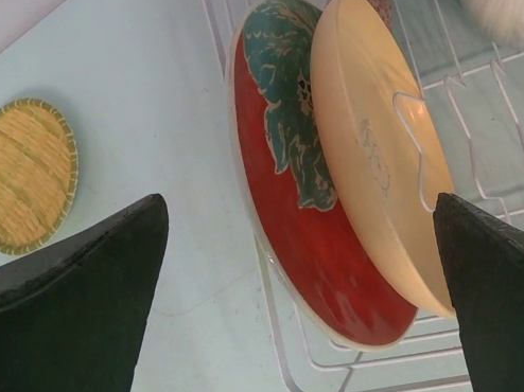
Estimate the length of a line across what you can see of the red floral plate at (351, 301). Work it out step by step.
Physical size ≈ 17.8 cm
Edge pixels: (252, 9), (361, 349)
Size in pixels = √((361 − 252)² + (349 − 9)²) = 357 px
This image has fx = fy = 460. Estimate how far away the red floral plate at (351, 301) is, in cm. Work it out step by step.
Distance from the camera = focal length × physical size ÷ size in pixels = 460 × 17.8 ÷ 357 = 22.9 cm
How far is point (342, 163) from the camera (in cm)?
19.4
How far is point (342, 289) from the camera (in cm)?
23.8
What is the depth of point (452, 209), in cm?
13.2
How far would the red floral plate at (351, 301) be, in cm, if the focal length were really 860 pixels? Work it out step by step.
Distance from the camera = focal length × physical size ÷ size in pixels = 860 × 17.8 ÷ 357 = 42.9 cm
